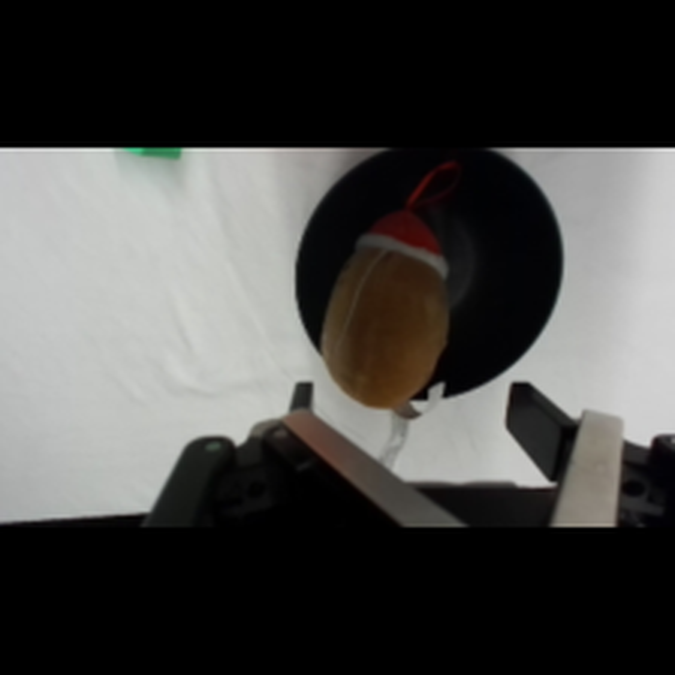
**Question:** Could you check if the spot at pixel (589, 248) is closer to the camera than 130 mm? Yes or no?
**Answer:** No

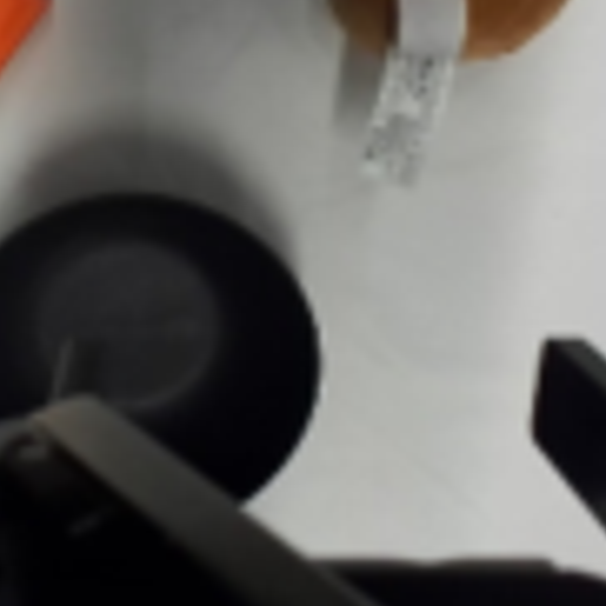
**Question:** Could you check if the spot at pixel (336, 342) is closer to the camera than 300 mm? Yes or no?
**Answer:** No

